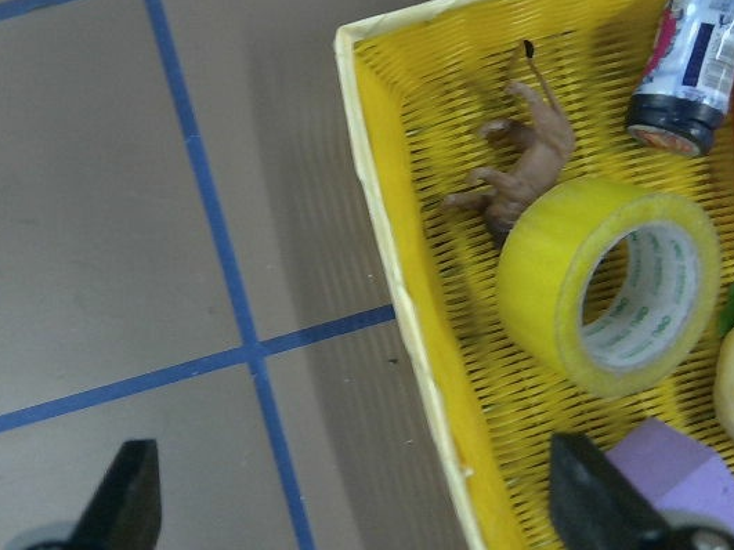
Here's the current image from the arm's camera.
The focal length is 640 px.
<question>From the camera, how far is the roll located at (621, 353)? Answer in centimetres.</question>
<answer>35.2 cm</answer>
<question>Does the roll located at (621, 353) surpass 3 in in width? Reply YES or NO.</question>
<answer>YES</answer>
